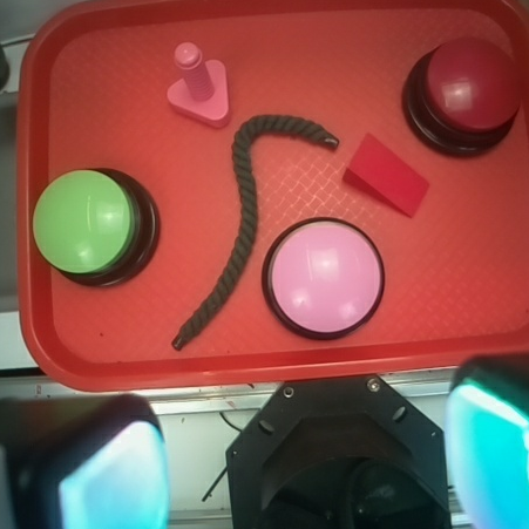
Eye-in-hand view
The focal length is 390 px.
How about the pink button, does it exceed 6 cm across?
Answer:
yes
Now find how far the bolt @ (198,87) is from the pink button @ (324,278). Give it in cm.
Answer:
Roughly 16.4 cm in a straight line.
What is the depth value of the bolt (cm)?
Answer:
It's 27.2 cm away.
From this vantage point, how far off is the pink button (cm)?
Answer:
About 25.4 cm from the camera.
